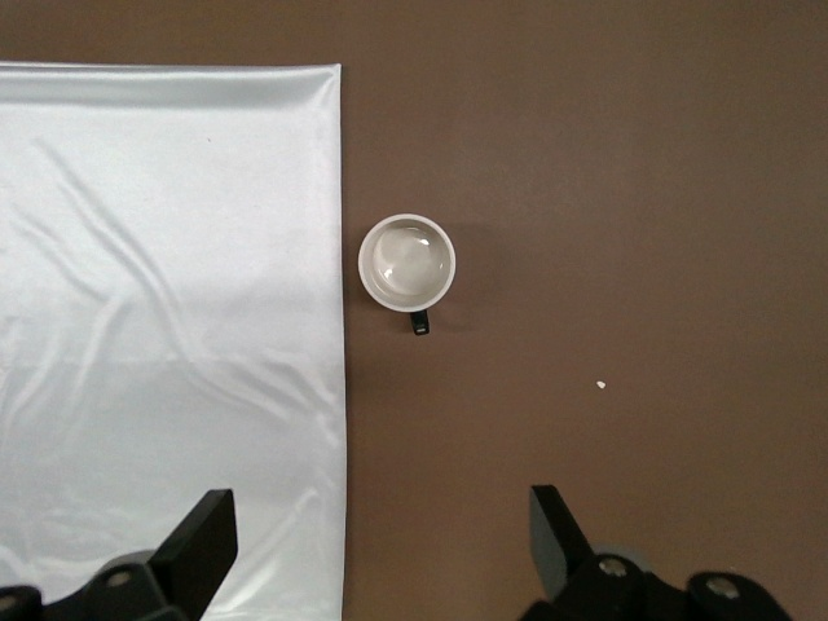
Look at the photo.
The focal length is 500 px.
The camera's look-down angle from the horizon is 81°.
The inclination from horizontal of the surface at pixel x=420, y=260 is 2°.
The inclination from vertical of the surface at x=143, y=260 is 89°.
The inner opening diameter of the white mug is 8.8 centimeters.
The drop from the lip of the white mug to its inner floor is 7.1 centimeters.
